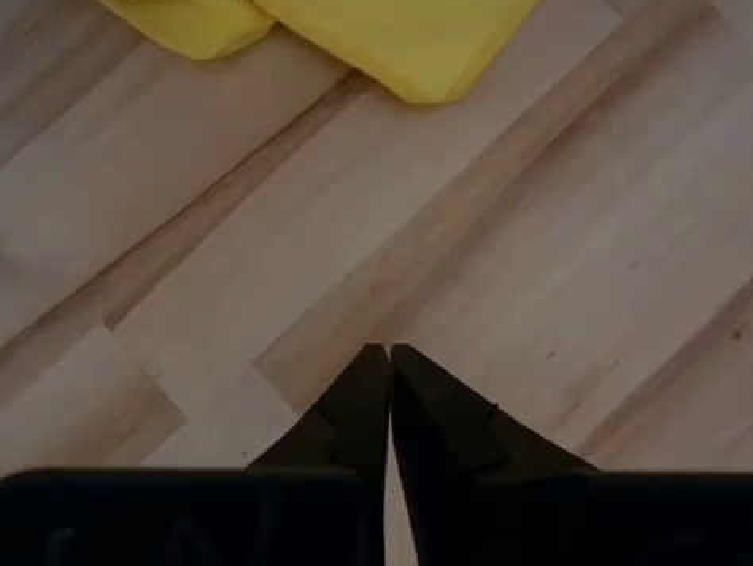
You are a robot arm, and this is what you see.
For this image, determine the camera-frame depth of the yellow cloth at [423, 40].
16.2 cm
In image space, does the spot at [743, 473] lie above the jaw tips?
no
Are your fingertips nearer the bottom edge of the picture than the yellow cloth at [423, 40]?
yes
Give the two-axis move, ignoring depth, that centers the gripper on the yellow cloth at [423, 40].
1.4 cm right / 7.3 cm up
